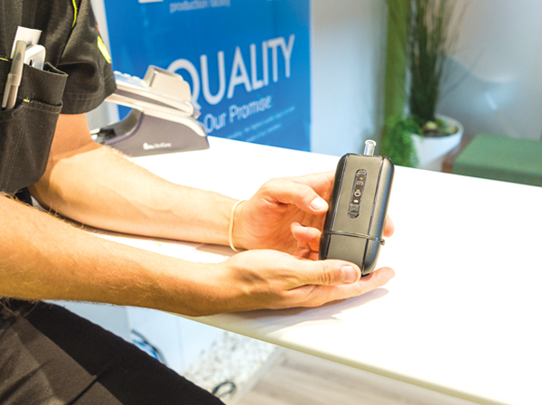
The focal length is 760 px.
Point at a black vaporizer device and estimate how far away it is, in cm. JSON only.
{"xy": [357, 209], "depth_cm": 79.0}
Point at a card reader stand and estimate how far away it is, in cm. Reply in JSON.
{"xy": [154, 116], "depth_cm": 121.3}
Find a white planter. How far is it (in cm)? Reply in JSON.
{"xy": [436, 146], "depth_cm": 296.7}
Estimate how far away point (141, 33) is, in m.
1.617
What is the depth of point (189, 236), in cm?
91.5
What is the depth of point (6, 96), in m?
0.879
